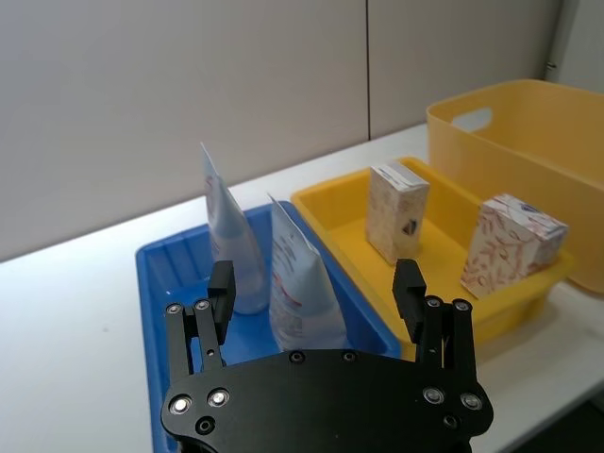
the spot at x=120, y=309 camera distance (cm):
43.4
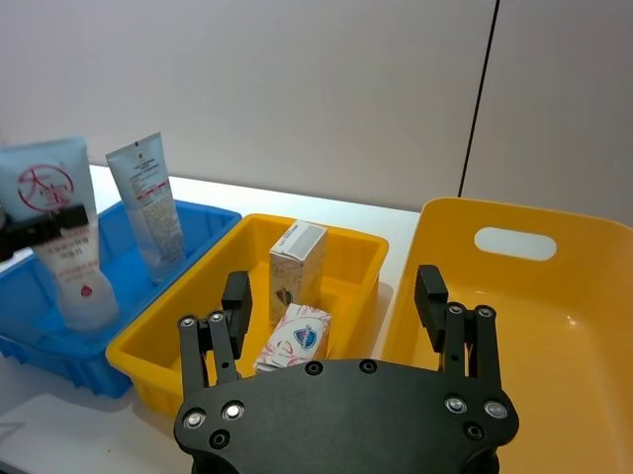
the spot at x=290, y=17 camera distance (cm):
50.7
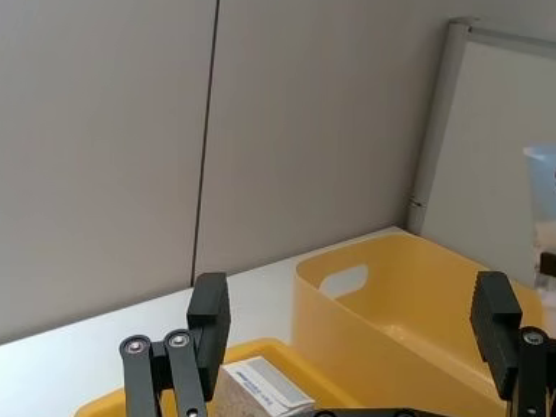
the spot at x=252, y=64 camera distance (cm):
60.3
